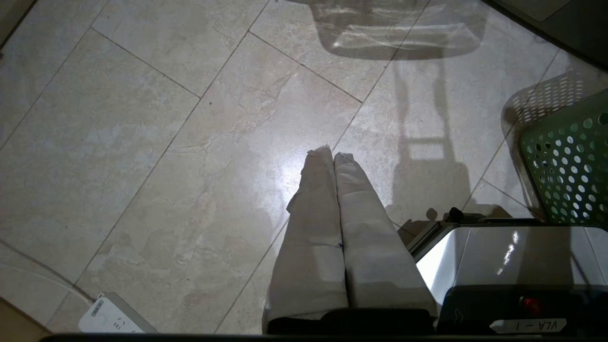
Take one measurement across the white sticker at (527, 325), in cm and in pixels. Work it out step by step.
True span: about 12.2 cm
Opposite edges: (489, 327), (565, 325)
Apparent span = sqrt((565 - 489)^2 + (327 - 325)^2) = 76 px
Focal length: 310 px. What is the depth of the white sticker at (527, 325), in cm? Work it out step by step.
Depth = focal length * true span / apparent span = 310 * 12.2 / 76 = 49.8 cm
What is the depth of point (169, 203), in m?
0.743
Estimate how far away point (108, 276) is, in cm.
73.9
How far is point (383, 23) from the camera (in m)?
0.774
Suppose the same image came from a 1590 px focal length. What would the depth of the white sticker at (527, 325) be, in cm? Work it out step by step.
Depth = focal length * true span / apparent span = 1590 * 12.2 / 76 = 255.2 cm
